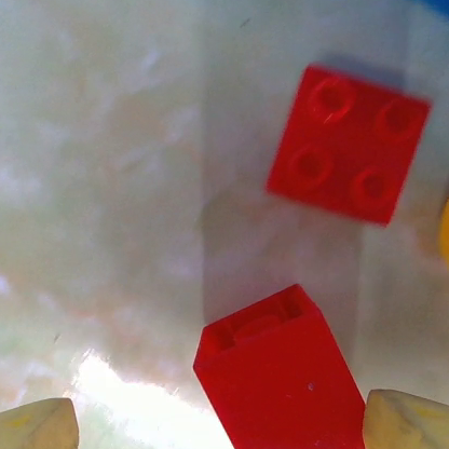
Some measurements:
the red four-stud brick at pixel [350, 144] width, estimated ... 31 mm.
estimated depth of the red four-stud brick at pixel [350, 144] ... 98 mm.
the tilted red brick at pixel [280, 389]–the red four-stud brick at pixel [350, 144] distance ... 59 mm.
